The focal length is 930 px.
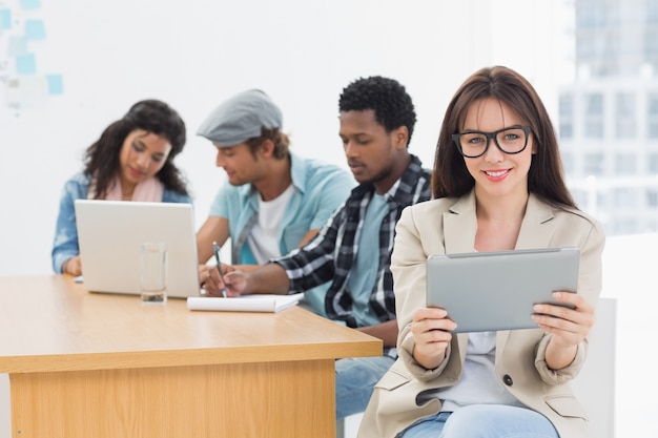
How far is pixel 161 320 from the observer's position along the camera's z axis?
2340 mm

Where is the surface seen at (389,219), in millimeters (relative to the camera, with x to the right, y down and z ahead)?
(176, 0, 2701)

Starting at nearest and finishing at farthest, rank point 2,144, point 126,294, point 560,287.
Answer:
point 560,287 → point 126,294 → point 2,144

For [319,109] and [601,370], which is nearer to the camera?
[601,370]

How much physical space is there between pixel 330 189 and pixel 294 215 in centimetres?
17

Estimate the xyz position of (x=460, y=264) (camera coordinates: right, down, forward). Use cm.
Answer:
(23, 8, 164)

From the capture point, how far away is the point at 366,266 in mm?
2795

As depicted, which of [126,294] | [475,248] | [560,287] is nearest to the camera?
[560,287]

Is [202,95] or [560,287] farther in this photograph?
[202,95]

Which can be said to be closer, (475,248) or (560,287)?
(560,287)

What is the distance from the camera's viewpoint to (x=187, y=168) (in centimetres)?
479

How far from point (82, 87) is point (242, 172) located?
140 cm

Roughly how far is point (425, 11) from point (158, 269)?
312cm

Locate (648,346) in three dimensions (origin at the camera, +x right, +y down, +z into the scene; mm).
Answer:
(1685, 672, 4906)

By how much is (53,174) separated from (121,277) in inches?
73.8

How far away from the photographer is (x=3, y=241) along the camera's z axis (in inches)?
175

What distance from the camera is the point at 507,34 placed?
5184 millimetres

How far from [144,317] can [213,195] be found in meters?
2.48

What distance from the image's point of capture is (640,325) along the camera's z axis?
5148 millimetres

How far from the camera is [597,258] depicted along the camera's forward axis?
1894 millimetres

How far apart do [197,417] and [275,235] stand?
1603mm

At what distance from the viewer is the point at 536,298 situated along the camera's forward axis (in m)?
1.67

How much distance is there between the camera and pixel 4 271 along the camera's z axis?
4.46 meters
